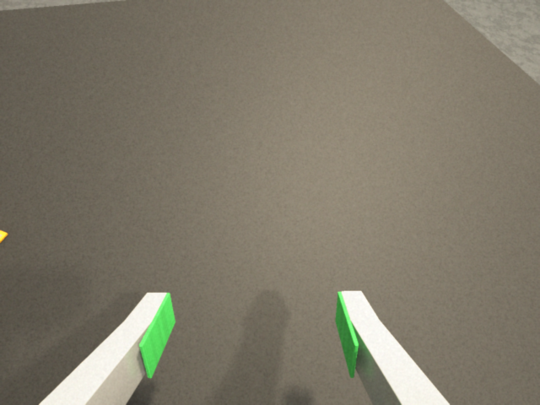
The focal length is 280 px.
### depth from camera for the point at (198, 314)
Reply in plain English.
159 millimetres.

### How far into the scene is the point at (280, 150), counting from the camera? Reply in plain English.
Somewhere near 222 millimetres.

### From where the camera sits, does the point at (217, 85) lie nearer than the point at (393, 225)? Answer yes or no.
No

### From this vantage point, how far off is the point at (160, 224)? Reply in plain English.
185 millimetres from the camera.

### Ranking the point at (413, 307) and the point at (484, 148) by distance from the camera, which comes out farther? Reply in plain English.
The point at (484, 148) lies farther out.

